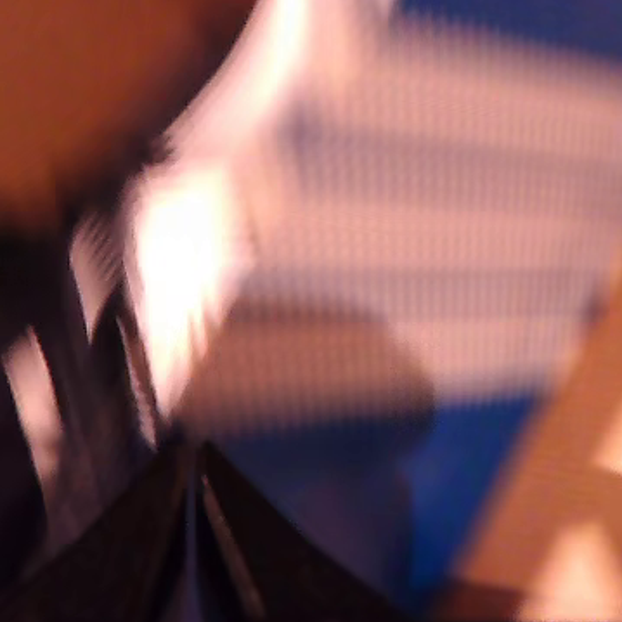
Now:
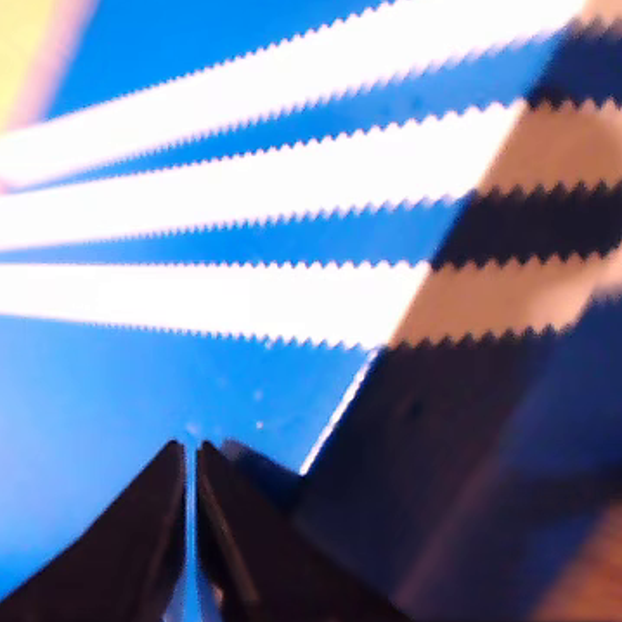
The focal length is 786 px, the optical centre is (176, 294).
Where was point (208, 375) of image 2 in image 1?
moved
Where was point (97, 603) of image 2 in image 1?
on the gripper
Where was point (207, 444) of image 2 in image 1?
on the gripper
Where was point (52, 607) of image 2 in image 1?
on the gripper
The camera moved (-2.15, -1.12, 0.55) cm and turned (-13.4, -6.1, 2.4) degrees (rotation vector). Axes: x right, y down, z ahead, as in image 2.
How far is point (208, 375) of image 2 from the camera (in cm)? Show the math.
In image 1: it moved, so can't triangulate
Depth ≈ 15.5 cm
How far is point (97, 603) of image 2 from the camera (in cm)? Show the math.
In image 1: it moves with the camera, so can't triangulate
Depth ≈ 8.1 cm
